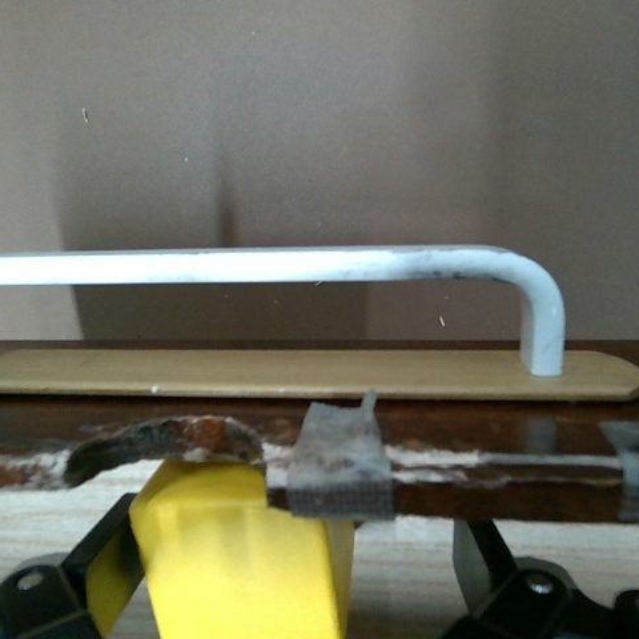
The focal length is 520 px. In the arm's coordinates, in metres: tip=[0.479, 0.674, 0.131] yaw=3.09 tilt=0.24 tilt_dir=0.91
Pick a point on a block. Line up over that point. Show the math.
Block: pixel (238, 551)
Where the gripper would land: (307, 509)
Gap right in the picture ≈ -0.011 m
Gap up in the picture ≈ 0.013 m (measured in the arm's xy plane; from this camera angle, the point appears below the landing spot)
Picture right, in the arm's axes = (cos(yaw), sin(yaw)) = (cos(3.09), sin(3.09)) = (-0.999, 0.052)
Picture up, in the arm's axes = (-sin(yaw), cos(yaw)) = (-0.052, -0.999)
Move = gap right × picture right + gap up × picture up = -0.011 × (-0.999, 0.052) + 0.013 × (-0.052, -0.999) = (0.010, -0.014) m
New position = tip + move = (0.479, 0.674) + (0.010, -0.014) = (0.489, 0.660) m
Length of the move = √(0.010² + (-0.014)²) = 0.017 m
Lined up already (within 0.02 m)? 0.017 < 0.02, so yes
